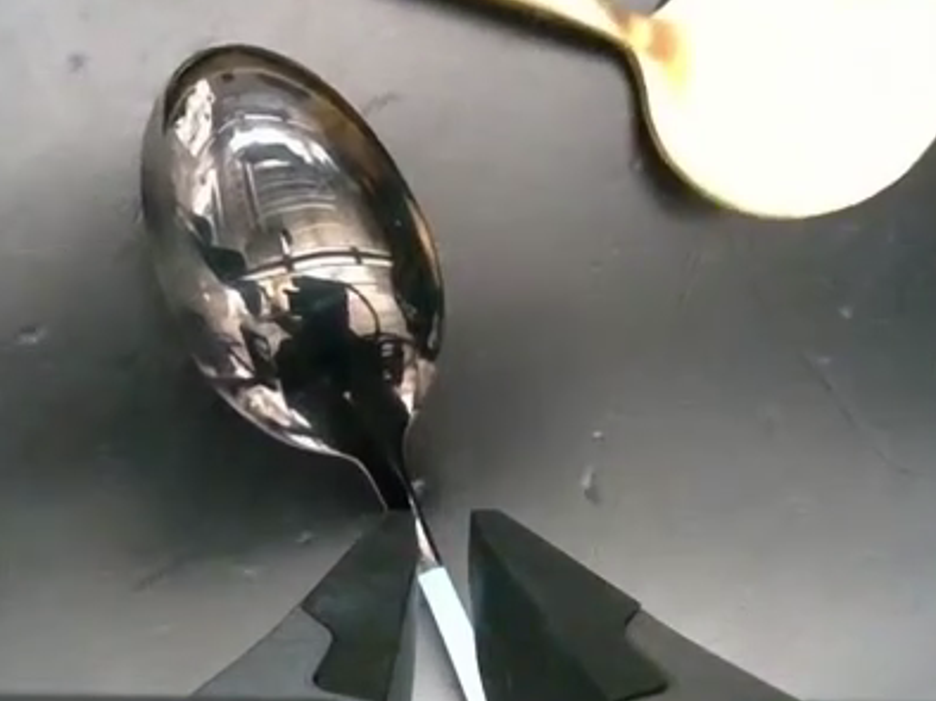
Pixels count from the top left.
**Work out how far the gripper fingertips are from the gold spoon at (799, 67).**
8.6 cm

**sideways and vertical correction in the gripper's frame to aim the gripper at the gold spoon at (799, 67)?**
right 5.3 cm, up 6.4 cm

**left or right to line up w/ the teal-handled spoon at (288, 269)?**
left

